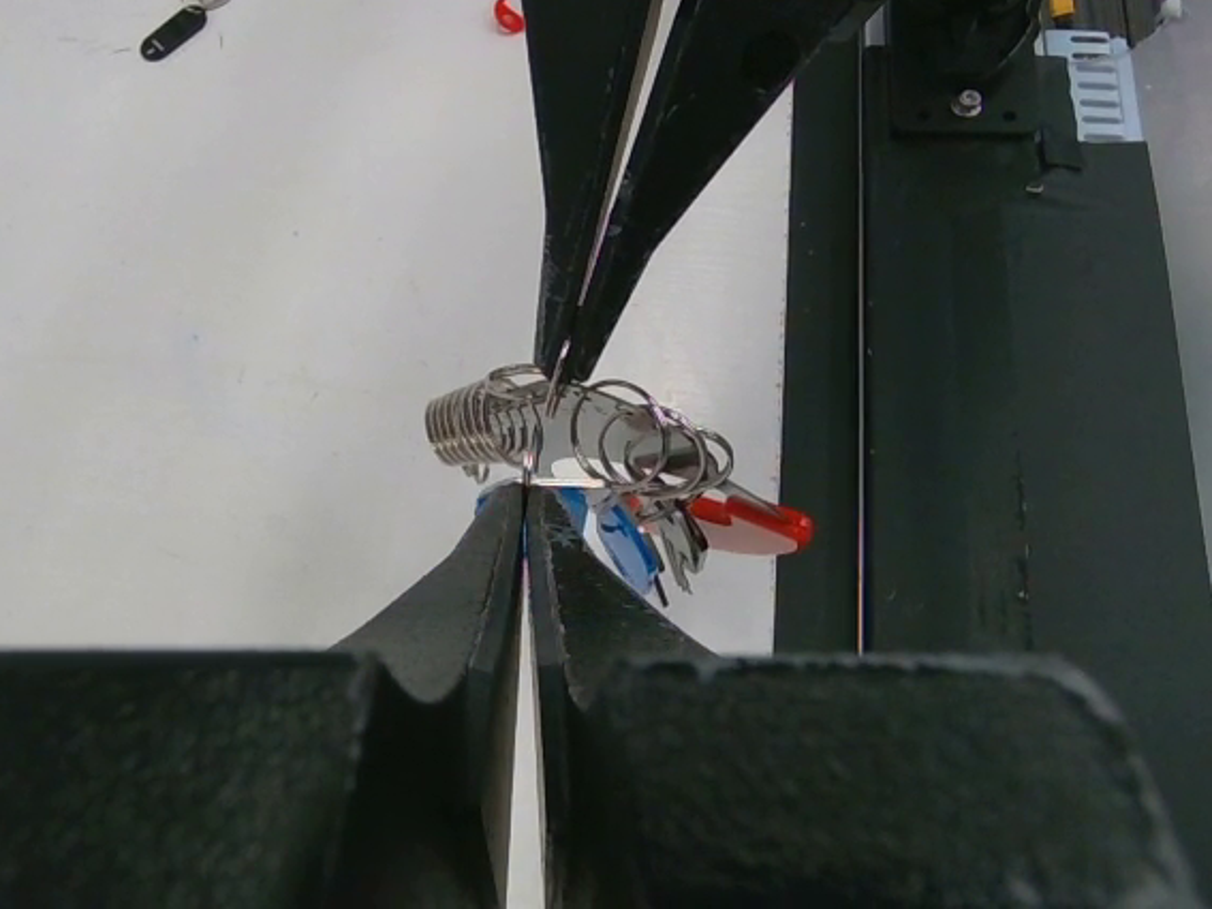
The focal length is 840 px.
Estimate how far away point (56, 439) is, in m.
0.431
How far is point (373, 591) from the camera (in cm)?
37.8
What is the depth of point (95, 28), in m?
0.538
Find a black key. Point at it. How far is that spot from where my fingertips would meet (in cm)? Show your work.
Where the fingertips would meet: at (522, 505), depth ≈ 14.9 cm
Black key: at (169, 37), depth ≈ 52.0 cm
Forward = object depth - fingertip depth = 52.0 - 14.9 = 37.1 cm
Right of the fingertips ≈ -22.5 cm
Down from the fingertips ≈ -24.9 cm
Straight-line distance = √(forward² + right² + down²) = √(37.1² + (-22.5)² + (-24.9)²) = 50.0 cm
